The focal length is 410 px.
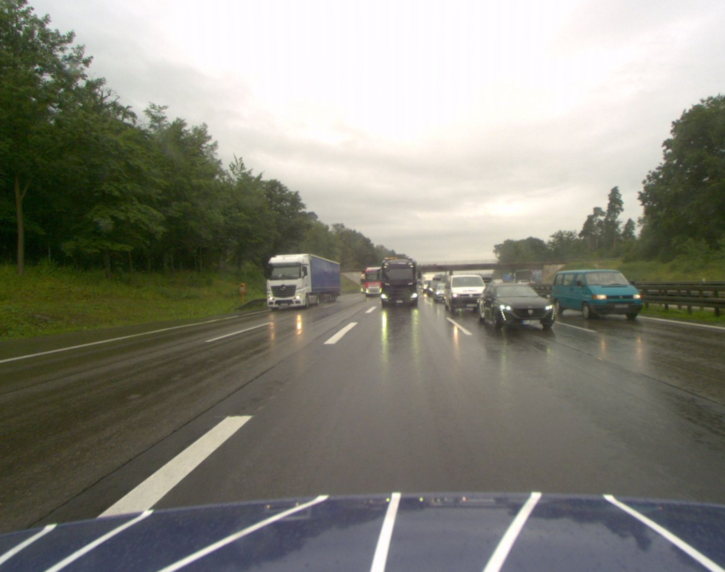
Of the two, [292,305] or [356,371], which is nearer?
[356,371]

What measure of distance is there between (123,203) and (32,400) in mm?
21444

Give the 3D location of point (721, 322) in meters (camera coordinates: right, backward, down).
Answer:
(11.95, -12.73, 1.21)

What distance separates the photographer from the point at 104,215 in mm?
24115

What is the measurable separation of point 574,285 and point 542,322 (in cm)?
433

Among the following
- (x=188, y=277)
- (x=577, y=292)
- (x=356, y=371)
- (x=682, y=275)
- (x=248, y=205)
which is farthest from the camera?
(x=682, y=275)

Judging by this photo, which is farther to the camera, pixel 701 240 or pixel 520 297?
pixel 701 240

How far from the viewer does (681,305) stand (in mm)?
14215

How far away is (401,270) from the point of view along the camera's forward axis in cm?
2936

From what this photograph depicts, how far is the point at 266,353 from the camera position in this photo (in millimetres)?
10607

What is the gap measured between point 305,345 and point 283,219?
154ft

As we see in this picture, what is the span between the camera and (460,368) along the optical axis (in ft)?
25.5

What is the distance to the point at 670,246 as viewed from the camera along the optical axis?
6616 centimetres

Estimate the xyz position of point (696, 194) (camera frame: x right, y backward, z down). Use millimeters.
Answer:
(49523, -56996, -13436)

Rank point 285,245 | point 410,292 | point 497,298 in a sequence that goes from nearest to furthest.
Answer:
point 497,298 → point 410,292 → point 285,245

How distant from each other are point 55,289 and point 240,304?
15889 millimetres

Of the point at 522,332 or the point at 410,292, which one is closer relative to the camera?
the point at 522,332

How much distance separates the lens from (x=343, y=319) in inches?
768

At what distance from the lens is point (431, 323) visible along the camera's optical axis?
52.9ft

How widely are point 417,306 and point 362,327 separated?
12.3m

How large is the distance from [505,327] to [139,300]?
68.1ft

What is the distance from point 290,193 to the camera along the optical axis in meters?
61.1

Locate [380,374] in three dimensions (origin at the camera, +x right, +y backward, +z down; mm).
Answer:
(370, -7518, 1611)
